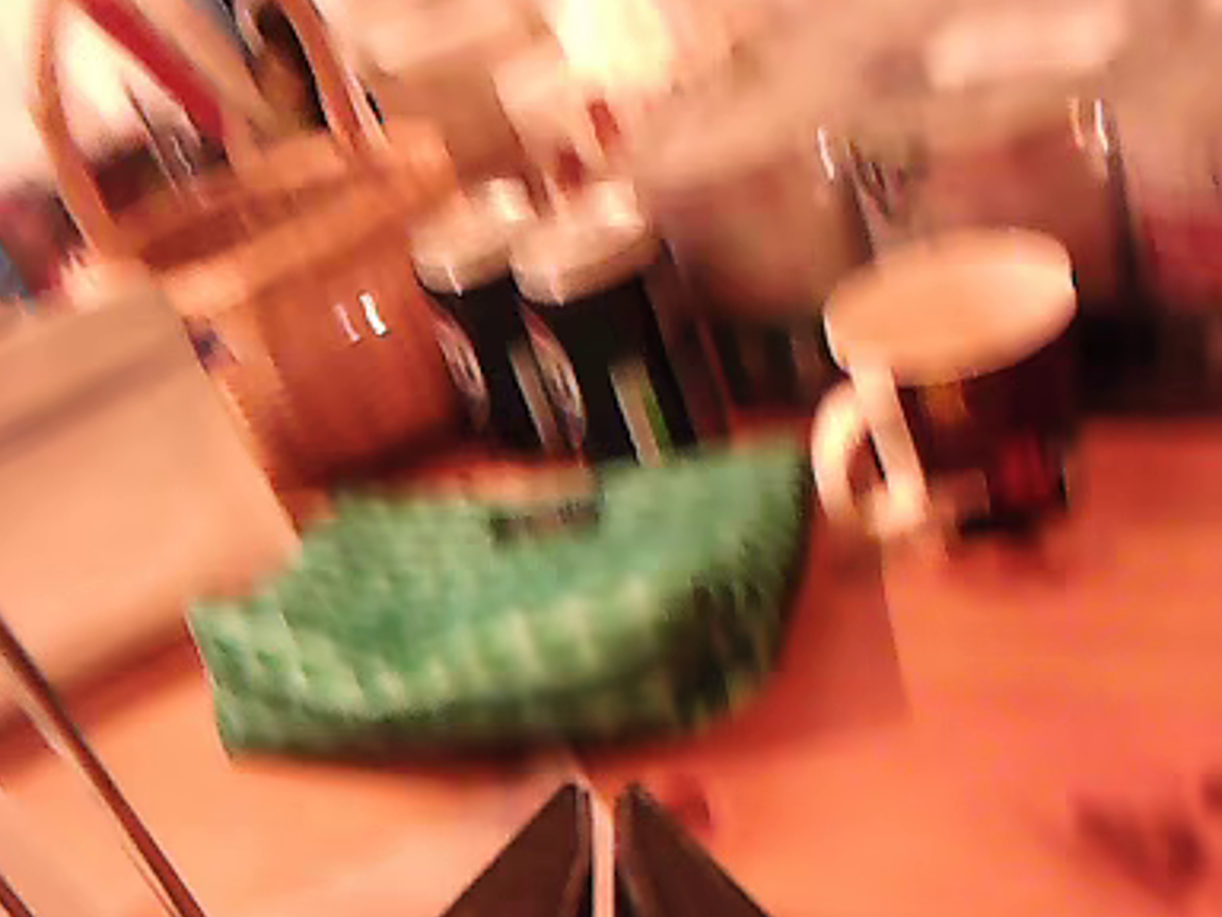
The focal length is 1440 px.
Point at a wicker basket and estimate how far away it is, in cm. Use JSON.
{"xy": [278, 249], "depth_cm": 64.5}
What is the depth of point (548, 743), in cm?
48.2
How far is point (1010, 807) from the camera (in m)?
0.40
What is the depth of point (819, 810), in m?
0.42
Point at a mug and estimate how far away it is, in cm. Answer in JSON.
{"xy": [991, 453], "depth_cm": 47.6}
